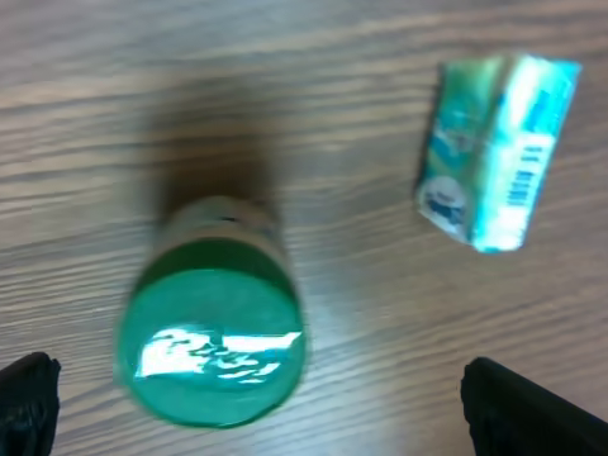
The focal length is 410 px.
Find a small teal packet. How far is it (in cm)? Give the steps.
Position in the image: (498, 151)
Edge pixels: (467, 243), (514, 55)
Apparent span = √((514 - 467)² + (243 - 55)²) = 194 px
Real span ≈ 7.4 cm
Depth = focal length × real span / apparent span = 410 × 7.4 / 194 = 15.6 cm
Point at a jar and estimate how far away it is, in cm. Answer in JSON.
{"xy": [214, 332], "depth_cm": 11.9}
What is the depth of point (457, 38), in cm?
18.8
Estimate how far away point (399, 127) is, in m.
0.200
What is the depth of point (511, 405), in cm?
7.7
